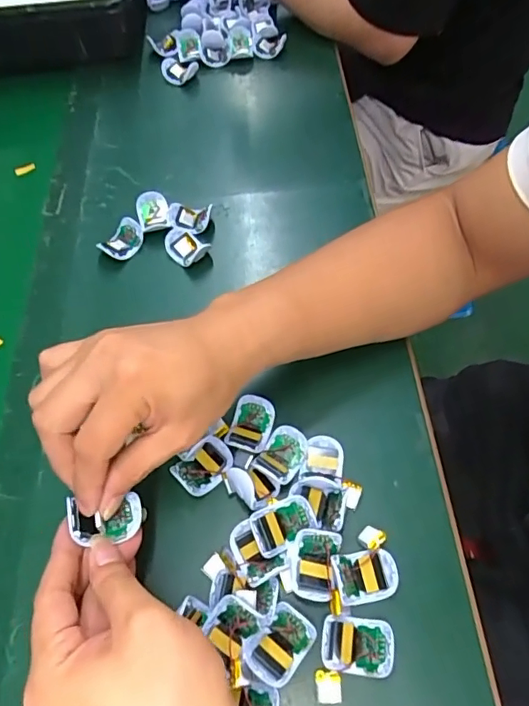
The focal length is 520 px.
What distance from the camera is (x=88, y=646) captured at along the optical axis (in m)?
0.242

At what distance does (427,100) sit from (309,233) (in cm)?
43.2

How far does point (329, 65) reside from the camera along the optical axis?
64.2 centimetres

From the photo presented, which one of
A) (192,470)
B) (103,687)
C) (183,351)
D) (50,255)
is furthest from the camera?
(50,255)

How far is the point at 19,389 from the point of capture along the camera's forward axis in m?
0.429

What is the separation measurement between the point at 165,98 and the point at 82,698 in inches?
23.83

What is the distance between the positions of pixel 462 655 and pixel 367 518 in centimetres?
10.4

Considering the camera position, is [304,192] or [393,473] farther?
[304,192]

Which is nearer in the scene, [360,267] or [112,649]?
[112,649]

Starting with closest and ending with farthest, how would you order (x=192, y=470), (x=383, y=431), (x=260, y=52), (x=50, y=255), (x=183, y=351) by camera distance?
(x=183, y=351) → (x=192, y=470) → (x=383, y=431) → (x=50, y=255) → (x=260, y=52)

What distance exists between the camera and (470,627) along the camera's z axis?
1.146ft

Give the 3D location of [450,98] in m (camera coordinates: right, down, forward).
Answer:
(0.288, -0.394, 0.798)

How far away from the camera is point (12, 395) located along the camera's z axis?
424 mm

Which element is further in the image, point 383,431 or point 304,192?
point 304,192

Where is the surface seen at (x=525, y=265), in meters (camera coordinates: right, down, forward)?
(0.200, -0.067, 0.397)

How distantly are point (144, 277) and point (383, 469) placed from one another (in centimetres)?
27.5

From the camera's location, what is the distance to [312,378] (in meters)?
0.411

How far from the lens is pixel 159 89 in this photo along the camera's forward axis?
0.628 meters

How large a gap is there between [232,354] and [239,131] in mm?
367

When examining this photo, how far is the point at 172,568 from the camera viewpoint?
14.75 inches

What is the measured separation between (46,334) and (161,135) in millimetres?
282

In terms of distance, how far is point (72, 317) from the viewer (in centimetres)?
45.6

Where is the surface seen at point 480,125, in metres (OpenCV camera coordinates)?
(0.364, -0.384, 0.871)
